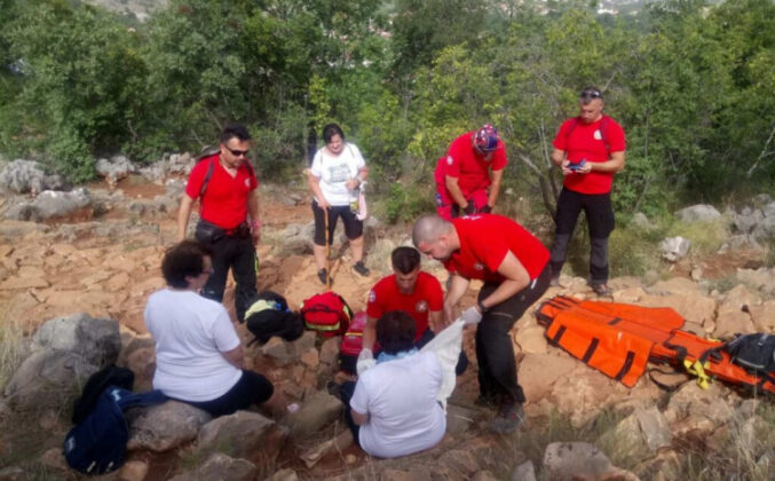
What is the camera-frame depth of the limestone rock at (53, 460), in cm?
268.8
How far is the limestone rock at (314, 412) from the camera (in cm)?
321.1
